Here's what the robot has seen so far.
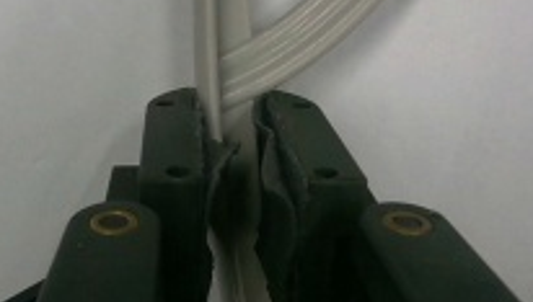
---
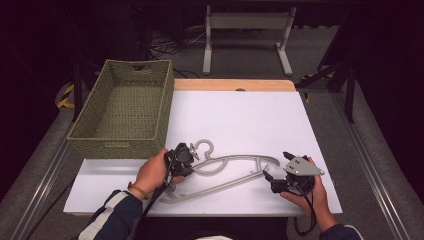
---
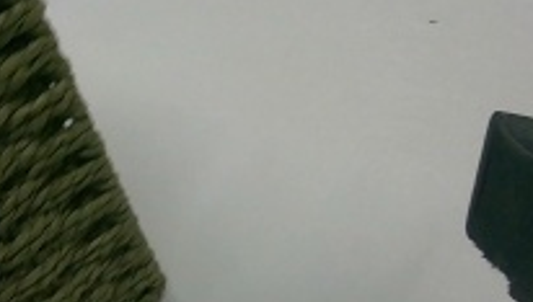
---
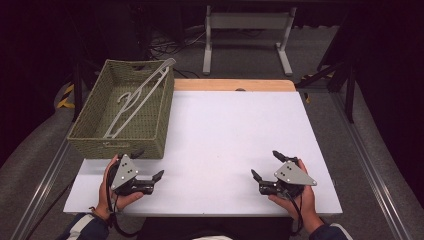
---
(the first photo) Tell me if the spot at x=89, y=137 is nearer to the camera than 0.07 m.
no

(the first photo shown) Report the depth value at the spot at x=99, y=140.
I'd estimate 0.109 m.

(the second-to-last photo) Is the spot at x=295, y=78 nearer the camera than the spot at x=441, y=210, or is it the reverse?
Closer: the spot at x=441, y=210

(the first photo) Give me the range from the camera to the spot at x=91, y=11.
Its depth is about 0.109 m.

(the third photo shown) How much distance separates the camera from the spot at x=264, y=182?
Its depth is about 0.219 m.

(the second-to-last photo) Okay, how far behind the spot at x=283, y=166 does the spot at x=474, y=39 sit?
Approximately 0.046 m.

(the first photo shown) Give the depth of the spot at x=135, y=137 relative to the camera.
Looks like 0.109 m.

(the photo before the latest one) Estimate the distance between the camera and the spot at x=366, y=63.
Its depth is about 0.268 m.

